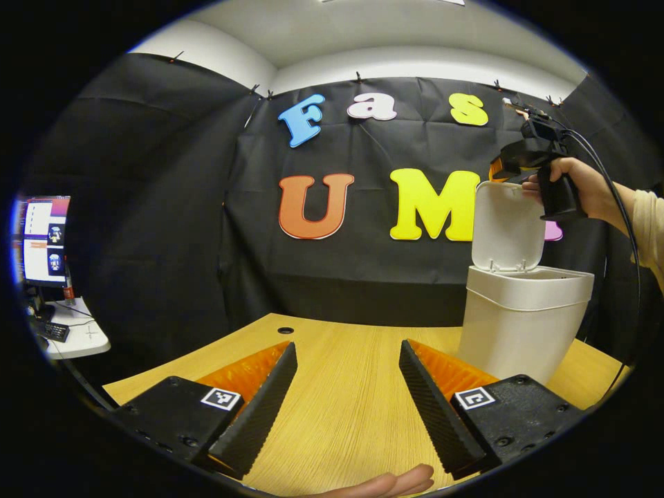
What's the distance from my viewpoint to point x=396, y=335?
It's 600 mm away.
Give me the range from the camera to point x=342, y=297.
About 759 mm.
Distance of point x=268, y=257 from the lens?
Approximately 836 mm.
Along the viewing direction, how far away is point x=410, y=168?
Estimated at 729 mm.
